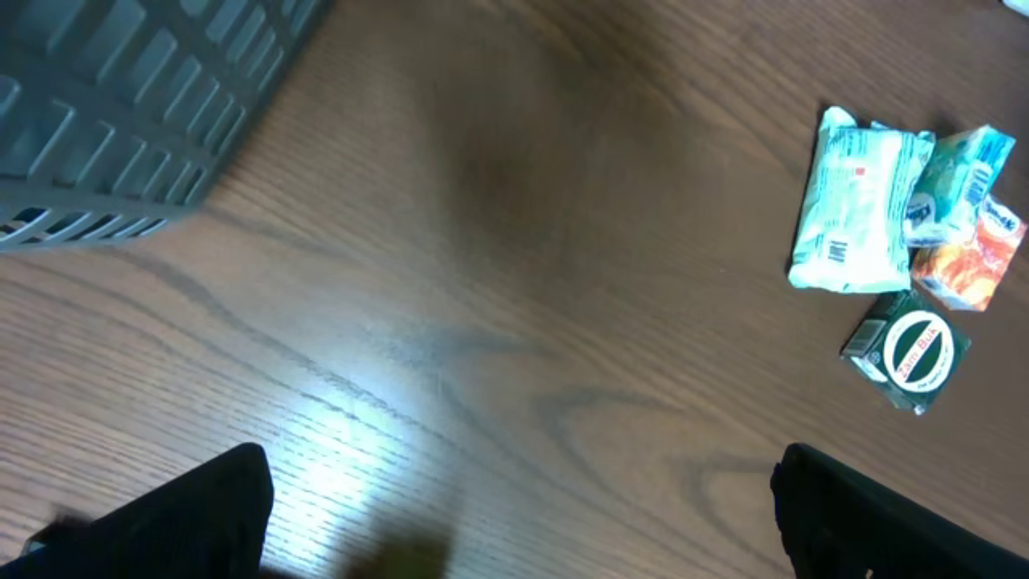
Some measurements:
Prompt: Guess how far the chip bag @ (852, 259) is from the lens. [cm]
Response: 34.3 cm.

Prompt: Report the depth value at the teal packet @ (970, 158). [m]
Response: 0.331 m.

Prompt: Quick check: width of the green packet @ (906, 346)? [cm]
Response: 6.9 cm.

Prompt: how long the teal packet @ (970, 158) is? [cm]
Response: 8.0 cm.

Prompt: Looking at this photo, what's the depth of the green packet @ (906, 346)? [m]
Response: 0.355 m.

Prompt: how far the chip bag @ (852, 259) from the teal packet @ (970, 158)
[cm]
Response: 9.4 cm.

